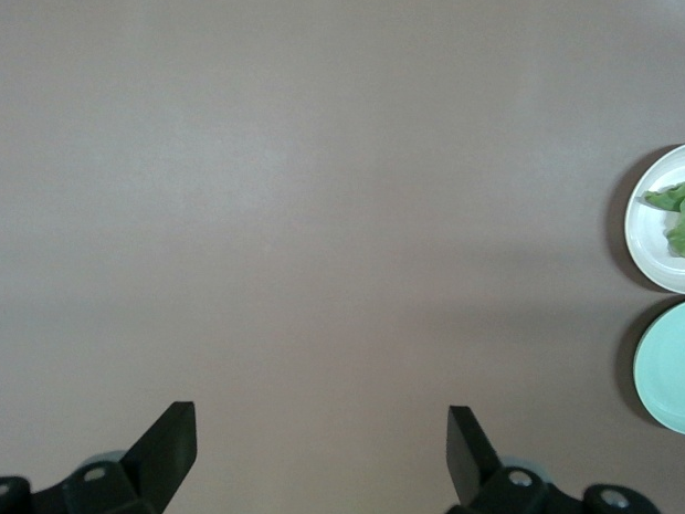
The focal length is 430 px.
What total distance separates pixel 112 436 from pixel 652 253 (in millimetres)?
813

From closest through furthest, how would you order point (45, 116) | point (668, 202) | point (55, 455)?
point (668, 202) → point (45, 116) → point (55, 455)

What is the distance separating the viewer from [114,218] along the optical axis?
60.3 centimetres

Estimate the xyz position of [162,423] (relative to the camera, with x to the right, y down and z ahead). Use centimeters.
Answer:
(-5.6, 5.2, 13.2)

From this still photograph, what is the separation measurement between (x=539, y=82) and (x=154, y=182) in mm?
532

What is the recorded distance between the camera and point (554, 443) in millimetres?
608

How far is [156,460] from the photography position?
0.12 metres

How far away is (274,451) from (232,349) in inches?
6.58

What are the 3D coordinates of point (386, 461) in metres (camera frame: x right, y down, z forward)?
(0.065, 0.302, 0.625)

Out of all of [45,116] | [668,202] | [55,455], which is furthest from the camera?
[55,455]

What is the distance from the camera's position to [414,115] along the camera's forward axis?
0.56 metres

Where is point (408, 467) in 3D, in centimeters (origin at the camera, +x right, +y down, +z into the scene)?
(9.7, 31.1, 62.4)

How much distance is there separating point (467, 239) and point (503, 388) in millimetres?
221

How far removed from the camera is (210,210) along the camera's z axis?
594 mm

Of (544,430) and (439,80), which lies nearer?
(439,80)

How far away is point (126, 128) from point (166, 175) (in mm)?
81

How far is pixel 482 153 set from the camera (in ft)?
1.85

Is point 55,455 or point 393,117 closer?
point 393,117

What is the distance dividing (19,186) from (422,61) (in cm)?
58.1

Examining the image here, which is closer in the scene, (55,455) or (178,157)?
(178,157)

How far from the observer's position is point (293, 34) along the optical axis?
56.1 centimetres

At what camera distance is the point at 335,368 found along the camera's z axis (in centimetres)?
61.2

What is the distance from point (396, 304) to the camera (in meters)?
0.60
